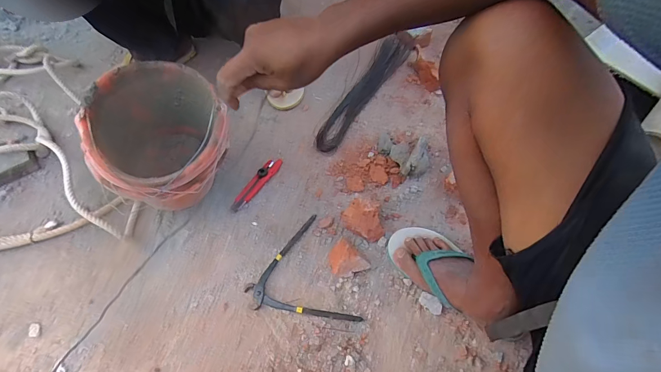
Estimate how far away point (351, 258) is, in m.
0.668
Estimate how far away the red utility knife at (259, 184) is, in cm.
78.8
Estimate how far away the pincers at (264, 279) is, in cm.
67.3
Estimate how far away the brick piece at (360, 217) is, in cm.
73.0
